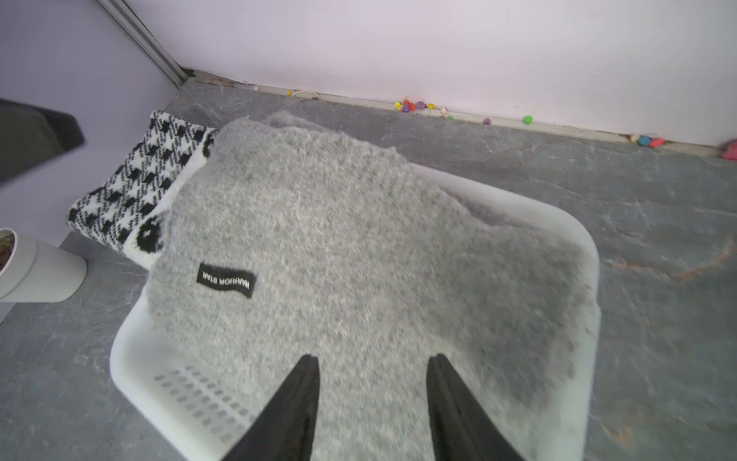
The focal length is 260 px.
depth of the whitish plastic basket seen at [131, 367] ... 0.214 meters
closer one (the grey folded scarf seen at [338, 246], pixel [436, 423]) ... pixel [436, 423]
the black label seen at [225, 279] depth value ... 0.209 meters
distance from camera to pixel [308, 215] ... 0.196 meters
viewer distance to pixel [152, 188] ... 0.376 meters
